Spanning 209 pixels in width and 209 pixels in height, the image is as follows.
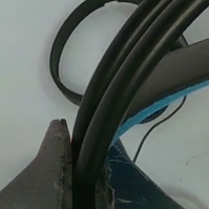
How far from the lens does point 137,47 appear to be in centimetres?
10.5

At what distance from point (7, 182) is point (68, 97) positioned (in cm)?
12.1

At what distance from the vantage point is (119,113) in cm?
10.4

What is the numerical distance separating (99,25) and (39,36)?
83mm

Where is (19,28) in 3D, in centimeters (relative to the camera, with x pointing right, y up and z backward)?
(-11.8, 10.5, -61.6)

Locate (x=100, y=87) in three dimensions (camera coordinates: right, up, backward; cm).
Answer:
(-0.1, 0.4, -11.2)

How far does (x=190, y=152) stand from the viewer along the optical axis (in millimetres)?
488

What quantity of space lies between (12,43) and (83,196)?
0.529 m

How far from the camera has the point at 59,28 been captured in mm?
600

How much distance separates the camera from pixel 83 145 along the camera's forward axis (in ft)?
0.350

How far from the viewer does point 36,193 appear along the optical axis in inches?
3.48

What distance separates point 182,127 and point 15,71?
9.07 inches

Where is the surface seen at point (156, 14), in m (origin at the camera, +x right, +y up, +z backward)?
(0.013, 0.022, -0.110)

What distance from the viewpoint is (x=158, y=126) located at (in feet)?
1.672

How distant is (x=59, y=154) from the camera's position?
0.368 feet

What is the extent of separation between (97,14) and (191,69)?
487 mm

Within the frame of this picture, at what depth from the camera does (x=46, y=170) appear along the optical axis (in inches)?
3.99
